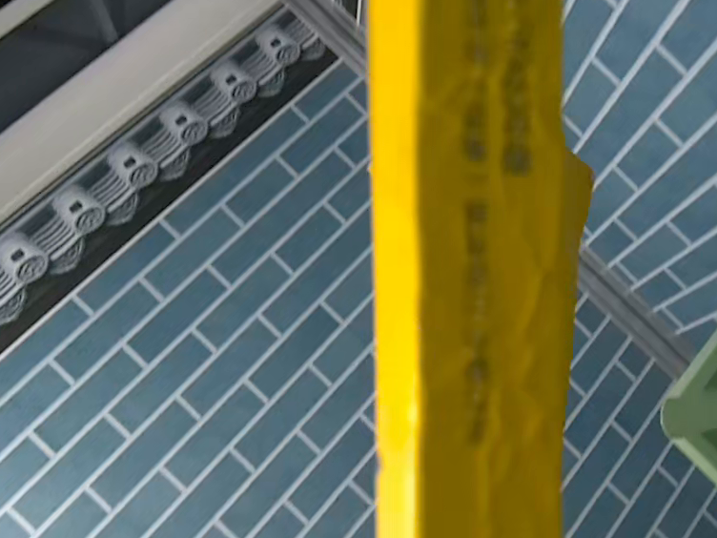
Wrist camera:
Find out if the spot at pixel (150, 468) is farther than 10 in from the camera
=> yes
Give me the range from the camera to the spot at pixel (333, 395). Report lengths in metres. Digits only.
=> 0.77
